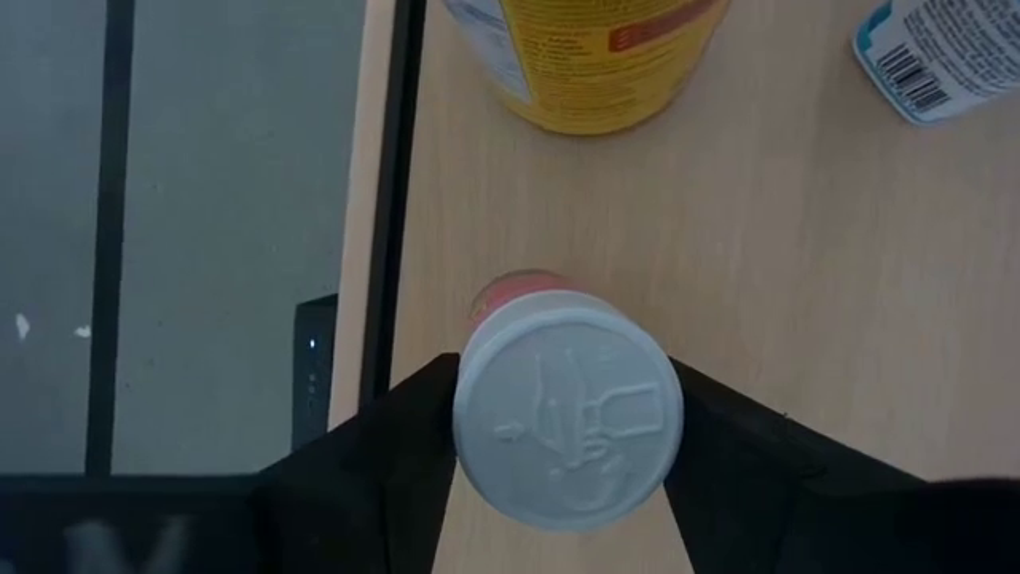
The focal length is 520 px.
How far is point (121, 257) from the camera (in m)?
1.183
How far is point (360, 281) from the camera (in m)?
0.194
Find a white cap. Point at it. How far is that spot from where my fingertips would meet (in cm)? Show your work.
Where the fingertips would meet: pixel (561, 382), depth ≈ 11.0 cm
White cap: pixel (568, 401), depth ≈ 8.4 cm
Ahead = object depth − fingertip depth = 8.4 − 11.0 = -2.6 cm
Right of the fingertips ≈ -0.1 cm
Down from the fingertips ≈ -0.1 cm
Straight-line distance = √(ahead² + right² + down²) = √((-2.6)² + (-0.1)² + (-0.1)²) = 2.6 cm
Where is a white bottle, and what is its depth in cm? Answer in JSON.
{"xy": [936, 47], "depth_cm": 12.6}
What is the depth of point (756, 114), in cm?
15.5
